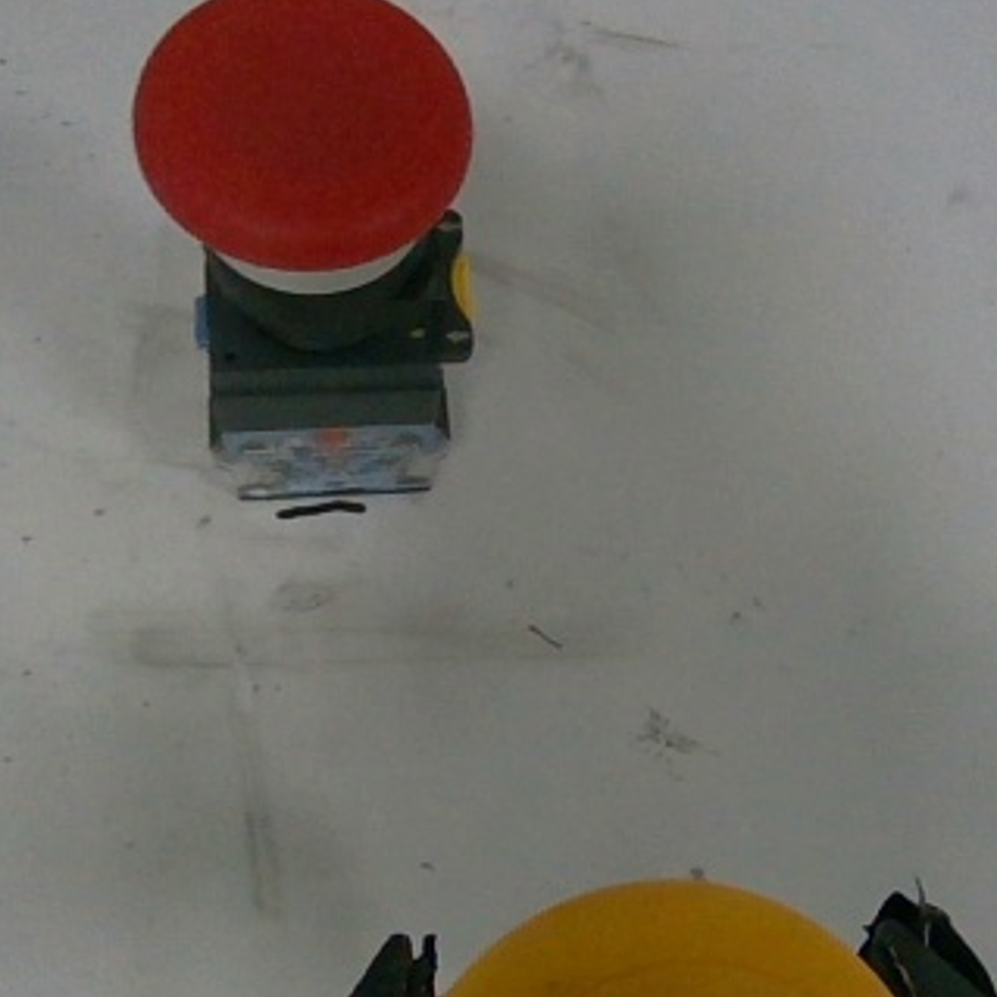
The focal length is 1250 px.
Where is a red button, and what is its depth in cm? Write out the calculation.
Pixel: (298, 107)
Endpoints: (135, 125), (470, 125)
Apparent span = 470 - 135 = 335 px
Physical span ≈ 3.8 cm
Distance from the camera = focal length · physical span / apparent span = 1250 · 3.8 / 335 = 14.2 cm
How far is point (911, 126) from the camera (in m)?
0.239
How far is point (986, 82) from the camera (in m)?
0.244
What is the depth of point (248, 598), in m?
0.202
